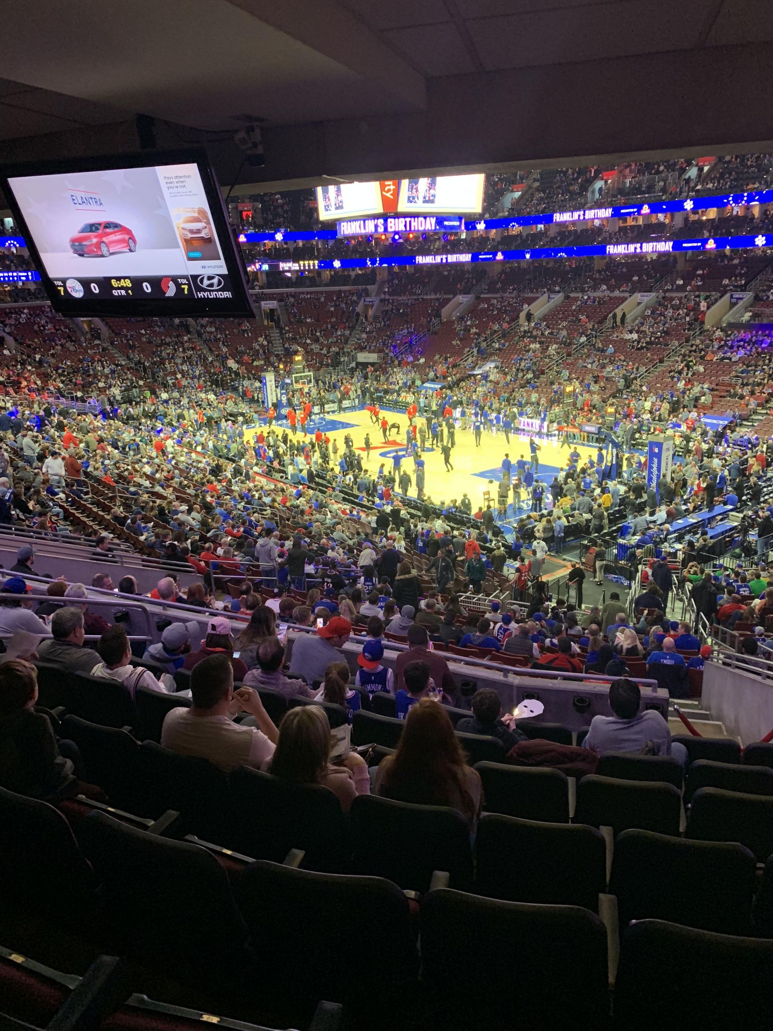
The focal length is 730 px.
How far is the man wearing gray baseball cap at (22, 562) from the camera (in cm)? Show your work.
Endpoints: (26, 545), (26, 574)
Physical size ≈ 32.8 cm
Size in pixels = 574 − 545 = 29 px
Distance = focal length × physical size / size in pixels = 730 × 32.8 / 29 = 825.7 cm
